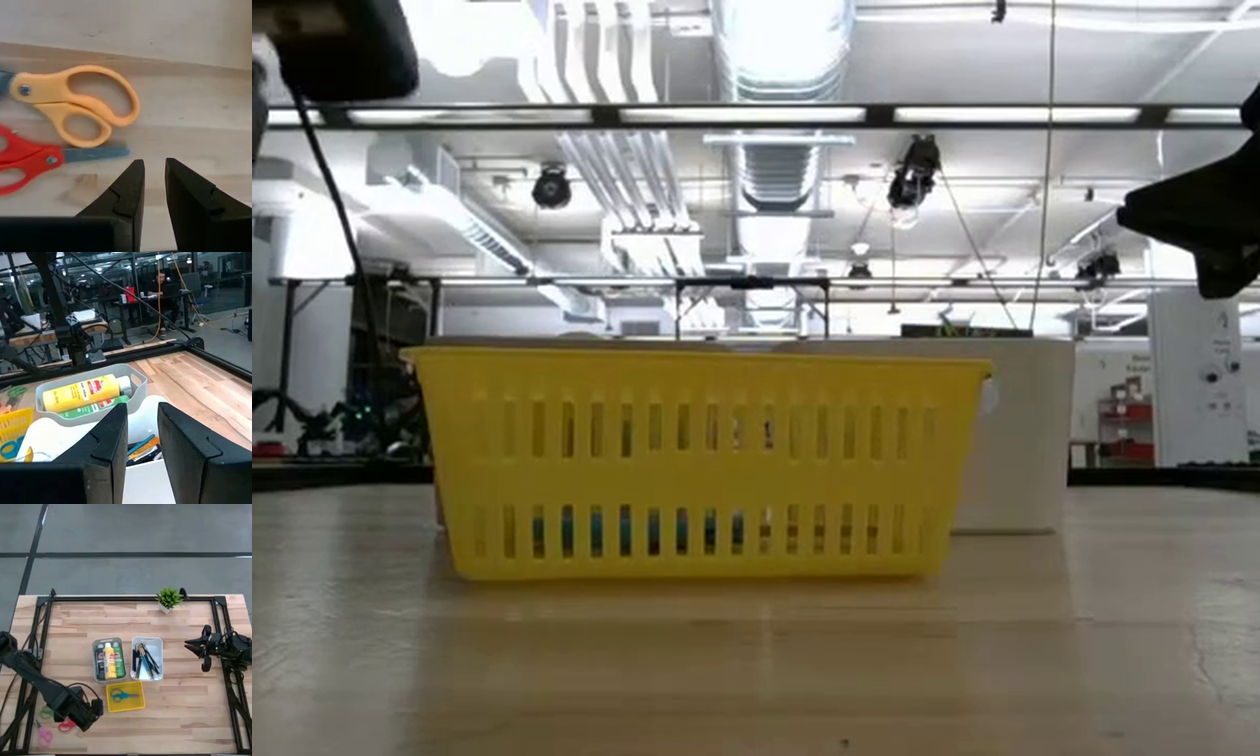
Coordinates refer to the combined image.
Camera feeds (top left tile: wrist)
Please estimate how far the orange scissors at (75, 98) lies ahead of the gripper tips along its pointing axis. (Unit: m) 0.054 meters ahead.
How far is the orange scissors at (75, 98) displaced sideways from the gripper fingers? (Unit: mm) It's 49 millimeters left.
